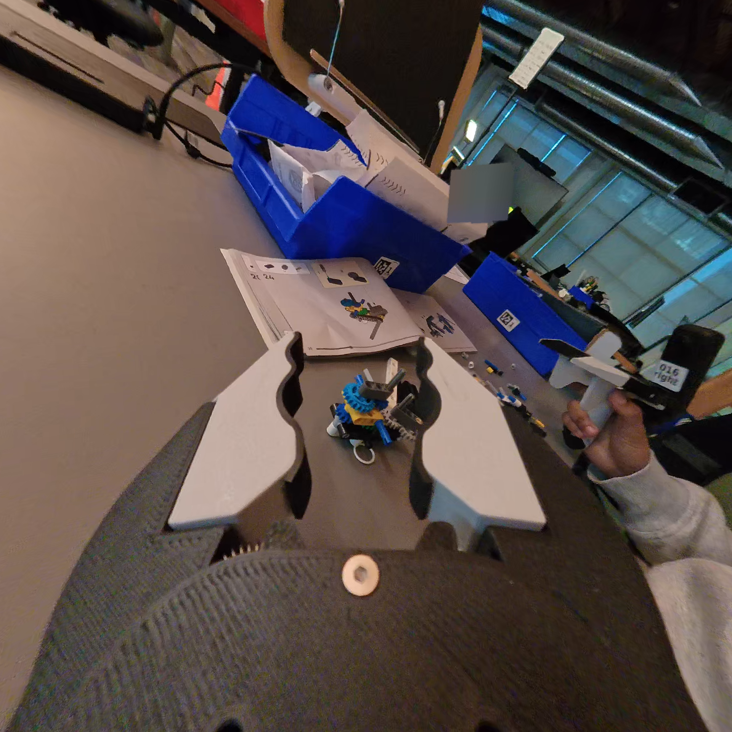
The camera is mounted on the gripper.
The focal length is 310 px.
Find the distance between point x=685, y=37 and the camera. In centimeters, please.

It's roughly 320.6 centimeters from the lens.

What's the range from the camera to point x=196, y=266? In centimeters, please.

23.6 centimeters or so.

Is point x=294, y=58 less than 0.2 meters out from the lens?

nope

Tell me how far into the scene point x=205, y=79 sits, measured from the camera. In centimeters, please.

That's 313.6 centimeters.

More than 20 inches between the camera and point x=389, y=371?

nope

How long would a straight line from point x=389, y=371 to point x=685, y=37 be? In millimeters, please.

Around 5591 millimeters, point to point.

